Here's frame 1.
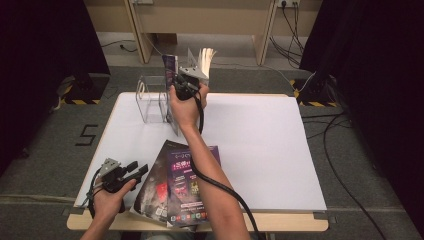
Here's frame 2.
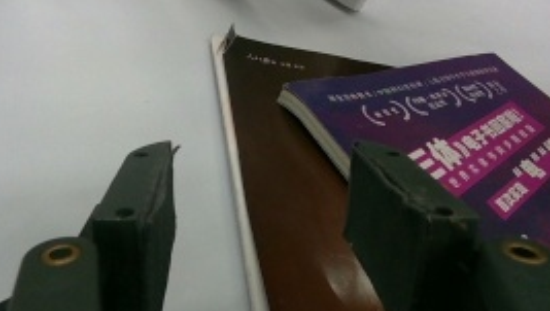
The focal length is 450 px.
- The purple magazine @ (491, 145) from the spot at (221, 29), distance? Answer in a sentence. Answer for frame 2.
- The actual distance between the purple magazine @ (491, 145) and the spot at (221, 29) is close to 15.5 cm.
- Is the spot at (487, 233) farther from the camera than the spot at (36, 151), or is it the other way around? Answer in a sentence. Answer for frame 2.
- From the camera's viewpoint, the farther of the spot at (487, 233) and the spot at (36, 151) is the spot at (487, 233).
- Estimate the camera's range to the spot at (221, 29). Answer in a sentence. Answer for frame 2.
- The spot at (221, 29) has a depth from the camera of 25.3 cm.
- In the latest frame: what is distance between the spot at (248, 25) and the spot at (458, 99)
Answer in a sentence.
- The direct distance between the spot at (248, 25) and the spot at (458, 99) works out to 12.6 cm.
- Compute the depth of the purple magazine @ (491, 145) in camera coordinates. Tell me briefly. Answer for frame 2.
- The purple magazine @ (491, 145) sits 23.7 cm from the camera.
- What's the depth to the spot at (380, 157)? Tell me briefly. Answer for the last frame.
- The spot at (380, 157) is at a depth of 9.5 cm.
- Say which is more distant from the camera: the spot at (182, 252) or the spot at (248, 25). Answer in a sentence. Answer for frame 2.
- Of the spot at (182, 252) and the spot at (248, 25), the one with the larger depth is the spot at (248, 25).
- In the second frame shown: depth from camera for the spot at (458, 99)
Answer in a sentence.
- The distance between the lens and the spot at (458, 99) is 25.8 cm.
